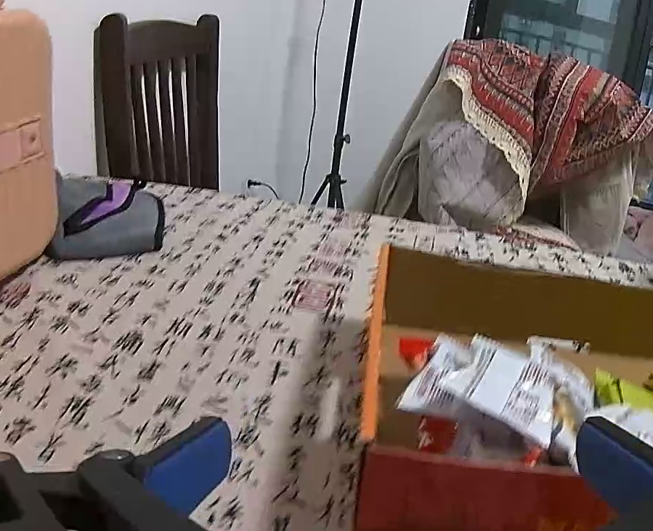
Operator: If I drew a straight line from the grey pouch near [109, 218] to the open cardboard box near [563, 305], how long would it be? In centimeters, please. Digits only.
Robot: 46.3
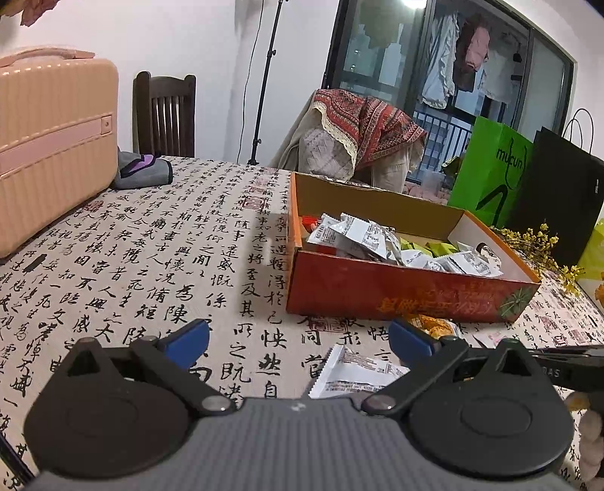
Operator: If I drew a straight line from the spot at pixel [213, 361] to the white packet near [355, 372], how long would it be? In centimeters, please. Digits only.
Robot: 10.9
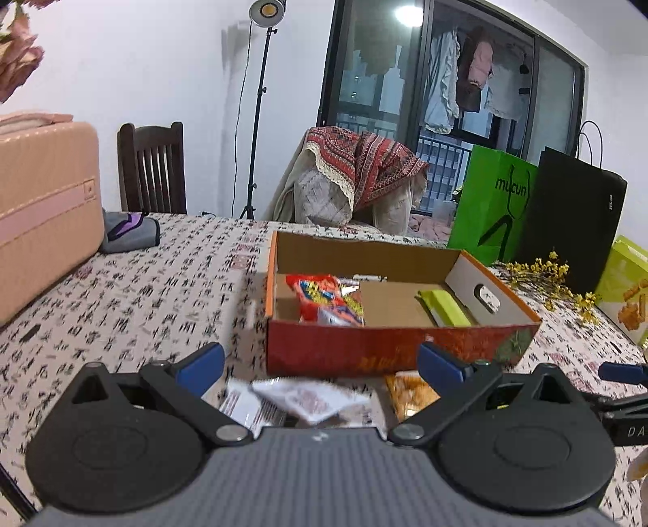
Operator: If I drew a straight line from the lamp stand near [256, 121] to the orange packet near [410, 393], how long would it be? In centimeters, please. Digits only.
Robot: 166.6
